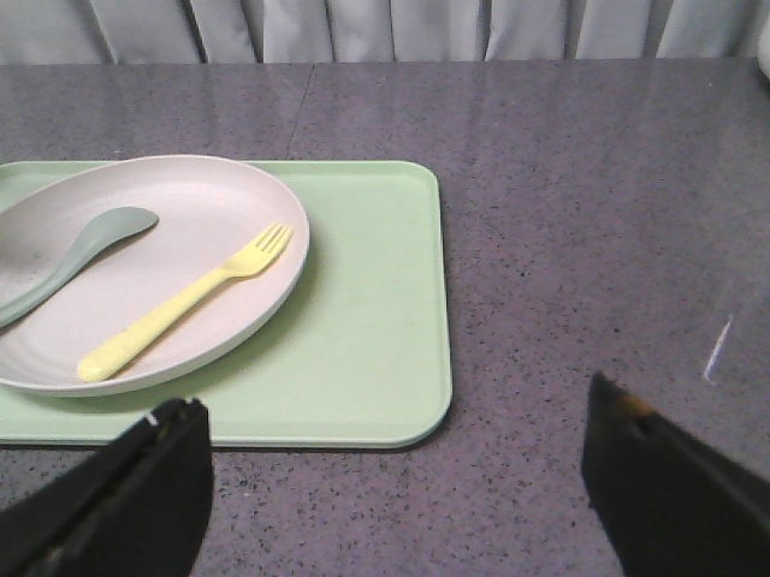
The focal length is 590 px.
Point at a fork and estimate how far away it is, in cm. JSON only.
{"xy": [182, 307], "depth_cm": 37.3}
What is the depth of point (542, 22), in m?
0.646
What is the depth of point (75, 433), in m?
0.311
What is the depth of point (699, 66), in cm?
64.0
